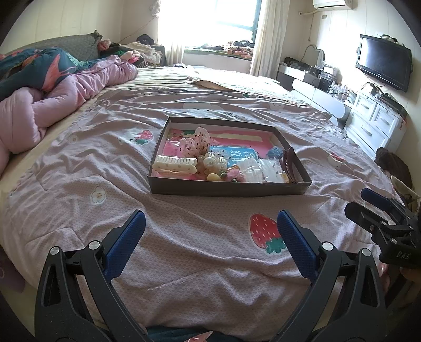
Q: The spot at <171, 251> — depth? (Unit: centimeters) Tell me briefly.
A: That's 17.8 centimeters.
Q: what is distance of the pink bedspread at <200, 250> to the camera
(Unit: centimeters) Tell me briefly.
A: The camera is 18.1 centimeters from the pink bedspread at <200, 250>.
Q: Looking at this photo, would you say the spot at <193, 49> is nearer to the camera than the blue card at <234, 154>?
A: nope
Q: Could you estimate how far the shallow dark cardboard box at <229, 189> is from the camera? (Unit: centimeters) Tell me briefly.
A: I'd say 25.7 centimeters.
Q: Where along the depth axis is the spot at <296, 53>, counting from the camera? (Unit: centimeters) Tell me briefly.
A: Depth: 212.7 centimeters.
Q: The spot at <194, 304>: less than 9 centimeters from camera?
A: nope
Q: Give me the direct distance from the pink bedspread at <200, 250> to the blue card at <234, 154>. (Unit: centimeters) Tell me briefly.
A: approx 23.5 centimeters
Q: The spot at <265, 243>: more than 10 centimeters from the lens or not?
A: yep
